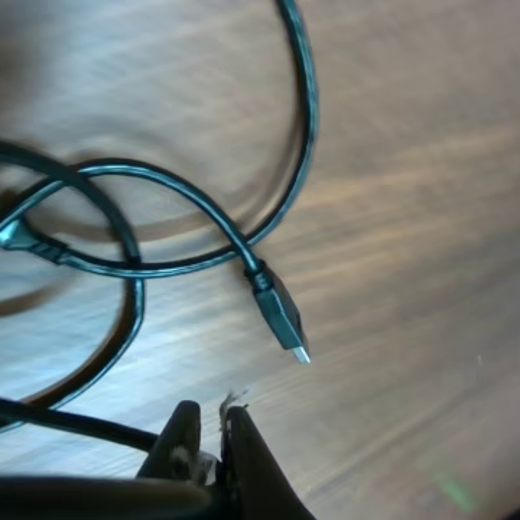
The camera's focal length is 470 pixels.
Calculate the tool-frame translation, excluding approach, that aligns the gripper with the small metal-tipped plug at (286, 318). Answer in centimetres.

right: 2.6 cm / down: 2.6 cm

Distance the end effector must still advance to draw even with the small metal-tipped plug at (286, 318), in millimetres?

80 mm

